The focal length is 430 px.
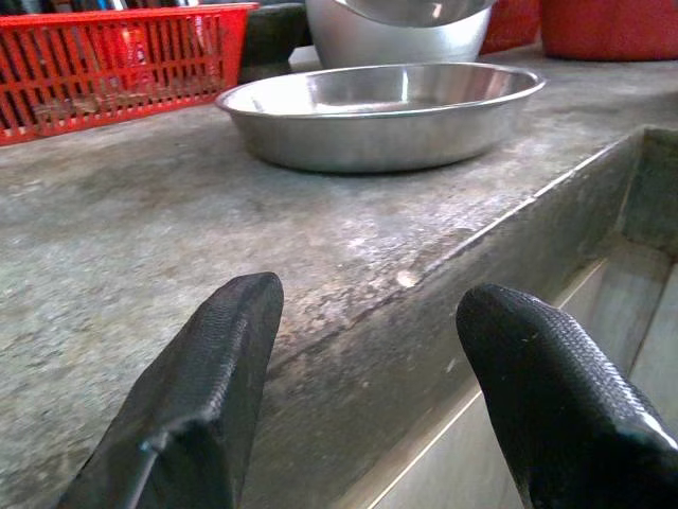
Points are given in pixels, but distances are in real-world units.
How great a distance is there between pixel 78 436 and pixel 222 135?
9.96 inches

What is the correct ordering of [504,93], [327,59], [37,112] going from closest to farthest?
1. [504,93]
2. [37,112]
3. [327,59]

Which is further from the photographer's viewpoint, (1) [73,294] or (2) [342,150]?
(2) [342,150]

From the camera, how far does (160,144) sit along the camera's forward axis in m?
0.30

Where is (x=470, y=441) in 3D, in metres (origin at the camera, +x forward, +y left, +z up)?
(0.225, -0.067, -0.098)

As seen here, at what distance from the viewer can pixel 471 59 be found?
0.47 meters

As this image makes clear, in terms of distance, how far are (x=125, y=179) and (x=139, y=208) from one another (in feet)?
0.17

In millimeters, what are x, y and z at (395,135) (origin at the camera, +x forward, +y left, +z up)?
(197, -24, 54)

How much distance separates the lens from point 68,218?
19.2 centimetres

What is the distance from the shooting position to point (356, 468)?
15.1 cm

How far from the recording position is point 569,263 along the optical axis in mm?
244

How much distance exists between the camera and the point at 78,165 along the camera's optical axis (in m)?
0.27

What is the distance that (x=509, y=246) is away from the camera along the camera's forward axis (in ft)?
0.57

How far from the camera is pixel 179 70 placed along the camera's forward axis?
15.49 inches

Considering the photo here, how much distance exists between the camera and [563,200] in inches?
7.93

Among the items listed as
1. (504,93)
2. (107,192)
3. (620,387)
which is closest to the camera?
(620,387)

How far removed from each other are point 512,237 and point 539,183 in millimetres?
37

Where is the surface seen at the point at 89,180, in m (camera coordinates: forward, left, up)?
(0.241, 0.142, 0.041)

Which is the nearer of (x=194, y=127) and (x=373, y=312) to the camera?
(x=373, y=312)

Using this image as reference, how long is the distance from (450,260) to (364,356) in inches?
1.80

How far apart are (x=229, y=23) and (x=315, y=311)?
0.37 meters

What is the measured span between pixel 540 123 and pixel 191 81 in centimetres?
31.1

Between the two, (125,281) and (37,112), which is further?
(37,112)
